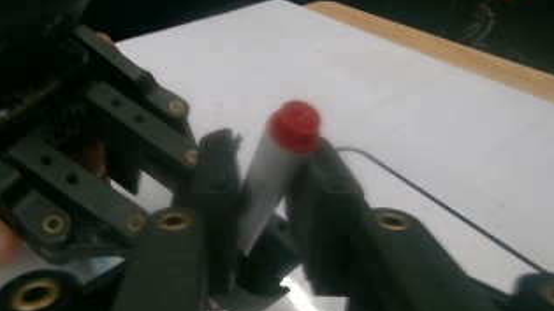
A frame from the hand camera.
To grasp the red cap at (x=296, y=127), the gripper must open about 1.1 cm.
